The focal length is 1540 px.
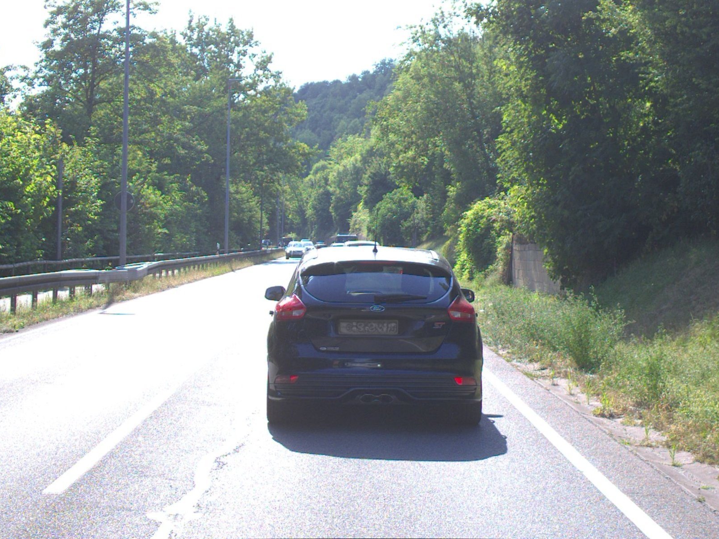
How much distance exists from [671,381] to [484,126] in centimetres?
5432

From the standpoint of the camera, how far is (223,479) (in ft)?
32.4

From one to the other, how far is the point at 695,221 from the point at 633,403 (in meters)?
14.8

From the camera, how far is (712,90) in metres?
21.8

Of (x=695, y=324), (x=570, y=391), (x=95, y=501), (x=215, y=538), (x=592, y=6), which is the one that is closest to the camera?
(x=215, y=538)

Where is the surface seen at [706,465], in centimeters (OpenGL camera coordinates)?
(241, -135, -1070)

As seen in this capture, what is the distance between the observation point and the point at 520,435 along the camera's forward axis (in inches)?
476

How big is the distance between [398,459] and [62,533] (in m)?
3.23

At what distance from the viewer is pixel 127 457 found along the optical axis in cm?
1091

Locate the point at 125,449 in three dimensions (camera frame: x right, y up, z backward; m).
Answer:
(-1.69, -1.29, -11.11)

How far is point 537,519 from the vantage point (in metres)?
8.63

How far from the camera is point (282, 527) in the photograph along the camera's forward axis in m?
8.27

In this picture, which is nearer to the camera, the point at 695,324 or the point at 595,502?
the point at 595,502

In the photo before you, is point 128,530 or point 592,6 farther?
point 592,6

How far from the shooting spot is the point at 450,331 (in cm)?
1189

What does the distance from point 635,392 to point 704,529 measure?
685 centimetres

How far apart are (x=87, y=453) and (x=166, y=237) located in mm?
62789

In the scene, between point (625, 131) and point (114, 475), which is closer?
point (114, 475)

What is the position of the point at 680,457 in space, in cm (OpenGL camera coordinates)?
(227, -132, -1088)

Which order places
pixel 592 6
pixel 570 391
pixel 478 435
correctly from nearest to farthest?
1. pixel 478 435
2. pixel 570 391
3. pixel 592 6

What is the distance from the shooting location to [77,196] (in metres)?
48.7

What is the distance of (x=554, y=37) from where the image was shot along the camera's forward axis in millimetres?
29107

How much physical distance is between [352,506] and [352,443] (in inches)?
107
